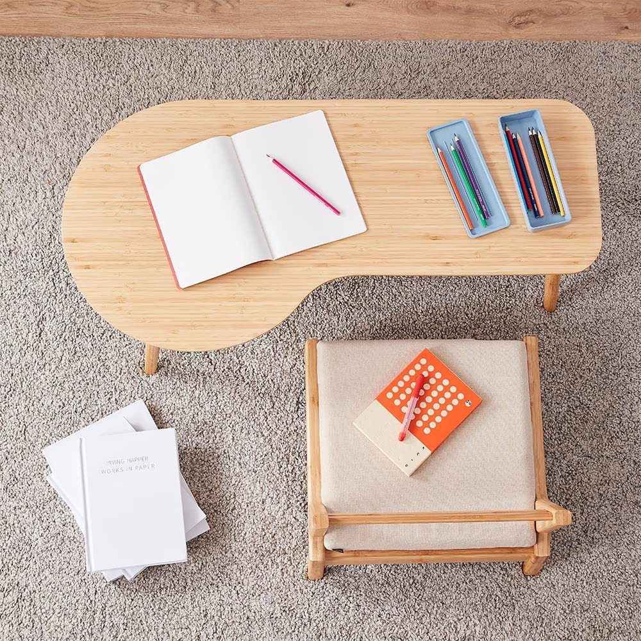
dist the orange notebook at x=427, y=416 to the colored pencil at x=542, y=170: 0.5 metres
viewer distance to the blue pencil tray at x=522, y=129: 2.0 metres
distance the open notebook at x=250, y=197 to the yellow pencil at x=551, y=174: 0.6 metres
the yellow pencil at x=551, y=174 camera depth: 1.9 metres
